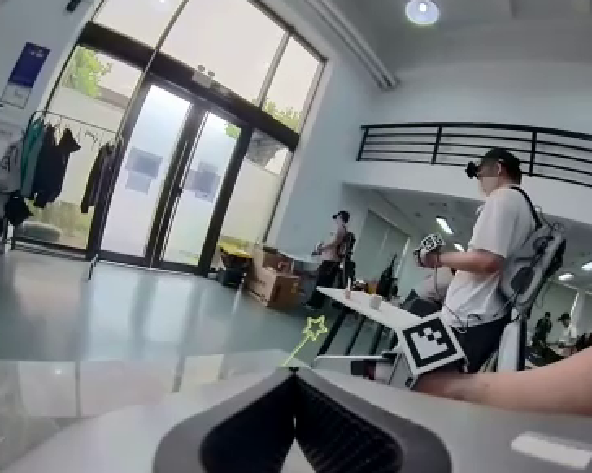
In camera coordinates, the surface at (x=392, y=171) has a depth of 4.0 m.
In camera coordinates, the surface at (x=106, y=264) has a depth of 2.5 m.
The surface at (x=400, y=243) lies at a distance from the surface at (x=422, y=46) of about 4.9 m.
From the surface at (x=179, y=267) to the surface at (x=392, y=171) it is 3.7 m.
